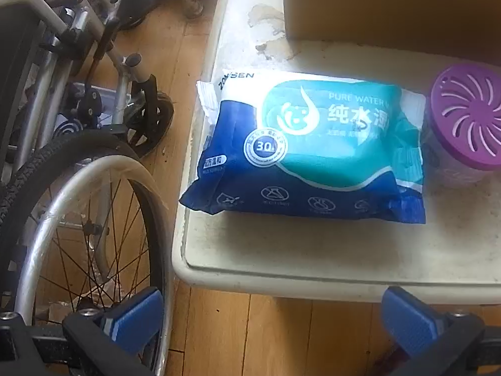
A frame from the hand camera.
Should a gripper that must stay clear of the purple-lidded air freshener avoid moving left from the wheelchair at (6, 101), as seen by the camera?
no
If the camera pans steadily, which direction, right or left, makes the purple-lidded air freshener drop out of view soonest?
left
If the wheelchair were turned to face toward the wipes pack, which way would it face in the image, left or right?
right
